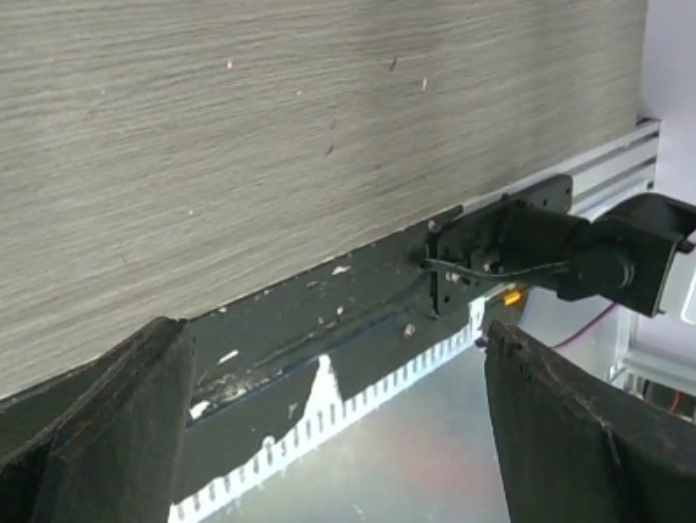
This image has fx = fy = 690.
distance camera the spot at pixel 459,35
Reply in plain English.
From the viewpoint of this photo, the spot at pixel 459,35 is 47.2cm away.
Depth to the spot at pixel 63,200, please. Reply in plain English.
The camera sees the spot at pixel 63,200 at a depth of 30.3cm.
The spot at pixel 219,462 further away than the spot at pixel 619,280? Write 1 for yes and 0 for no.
0
